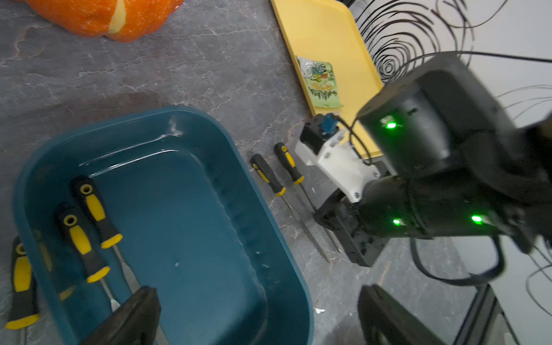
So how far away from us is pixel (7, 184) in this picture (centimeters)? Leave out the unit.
17.7

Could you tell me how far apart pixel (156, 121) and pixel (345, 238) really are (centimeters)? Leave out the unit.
21.4

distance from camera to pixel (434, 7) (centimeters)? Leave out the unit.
53.6

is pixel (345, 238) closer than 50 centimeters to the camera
Yes

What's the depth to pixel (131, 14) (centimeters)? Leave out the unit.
20.5

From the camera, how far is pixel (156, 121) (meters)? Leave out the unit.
0.208

